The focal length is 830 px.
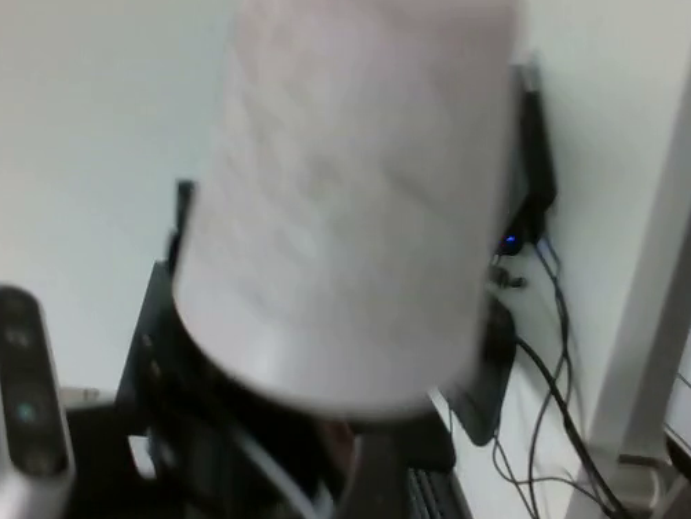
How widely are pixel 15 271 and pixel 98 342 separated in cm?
14.9

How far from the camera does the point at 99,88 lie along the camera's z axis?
1069 mm

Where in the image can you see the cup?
(354, 174)

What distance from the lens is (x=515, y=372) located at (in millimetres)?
875

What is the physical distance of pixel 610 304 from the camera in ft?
2.310

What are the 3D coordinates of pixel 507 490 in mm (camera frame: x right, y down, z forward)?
(165, 238, 867)

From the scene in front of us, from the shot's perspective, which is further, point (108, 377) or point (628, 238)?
point (108, 377)

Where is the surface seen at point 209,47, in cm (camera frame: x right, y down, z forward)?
(-17.7, -27.7, 108.2)

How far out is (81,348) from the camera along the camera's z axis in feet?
3.807

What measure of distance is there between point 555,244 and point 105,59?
0.615m

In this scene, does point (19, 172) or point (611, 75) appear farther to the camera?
point (19, 172)

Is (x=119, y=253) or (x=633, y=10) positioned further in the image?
(x=119, y=253)

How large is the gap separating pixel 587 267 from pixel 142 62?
631mm

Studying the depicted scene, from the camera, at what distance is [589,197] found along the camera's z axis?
0.759 meters

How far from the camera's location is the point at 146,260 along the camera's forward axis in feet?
3.764

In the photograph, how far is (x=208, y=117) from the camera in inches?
43.56

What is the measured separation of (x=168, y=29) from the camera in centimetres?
106.5

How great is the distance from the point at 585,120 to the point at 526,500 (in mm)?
364
